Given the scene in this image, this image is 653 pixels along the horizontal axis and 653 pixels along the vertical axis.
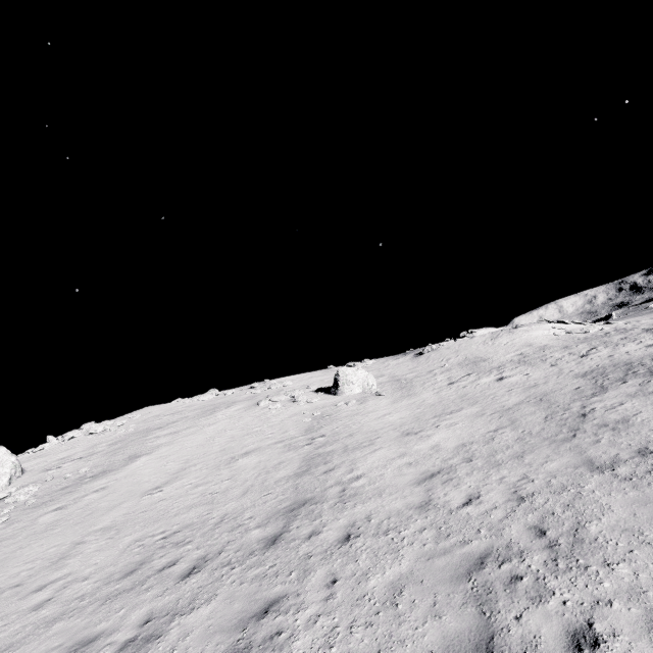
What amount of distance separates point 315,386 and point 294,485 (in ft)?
60.7

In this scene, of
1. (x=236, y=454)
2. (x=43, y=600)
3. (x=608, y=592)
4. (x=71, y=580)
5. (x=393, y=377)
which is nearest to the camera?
(x=608, y=592)

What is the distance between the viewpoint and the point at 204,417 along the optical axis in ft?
85.6

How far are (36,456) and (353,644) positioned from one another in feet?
104

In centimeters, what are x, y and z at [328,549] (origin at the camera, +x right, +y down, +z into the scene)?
(4, 522, 764)

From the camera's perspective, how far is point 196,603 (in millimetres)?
7023

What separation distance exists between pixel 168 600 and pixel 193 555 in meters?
1.65

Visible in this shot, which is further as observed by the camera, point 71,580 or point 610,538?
point 71,580

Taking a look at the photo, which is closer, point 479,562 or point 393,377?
point 479,562

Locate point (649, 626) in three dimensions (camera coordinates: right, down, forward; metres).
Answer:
(3.92, 3.65, 3.96)

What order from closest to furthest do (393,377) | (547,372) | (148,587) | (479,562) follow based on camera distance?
(479,562) < (148,587) < (547,372) < (393,377)

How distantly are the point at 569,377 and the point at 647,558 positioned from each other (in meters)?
13.6

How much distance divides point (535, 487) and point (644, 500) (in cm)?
197

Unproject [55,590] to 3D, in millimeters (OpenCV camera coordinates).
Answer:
(-7545, 7346, 9094)

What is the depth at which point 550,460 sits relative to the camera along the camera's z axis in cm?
877

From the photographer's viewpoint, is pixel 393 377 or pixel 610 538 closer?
pixel 610 538

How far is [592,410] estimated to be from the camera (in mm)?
11367

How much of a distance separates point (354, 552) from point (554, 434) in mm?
7499

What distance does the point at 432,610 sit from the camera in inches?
204

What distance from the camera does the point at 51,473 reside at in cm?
2039

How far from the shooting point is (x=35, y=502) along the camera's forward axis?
16484 millimetres

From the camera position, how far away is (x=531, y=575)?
17.2ft

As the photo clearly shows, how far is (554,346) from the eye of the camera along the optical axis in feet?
86.8
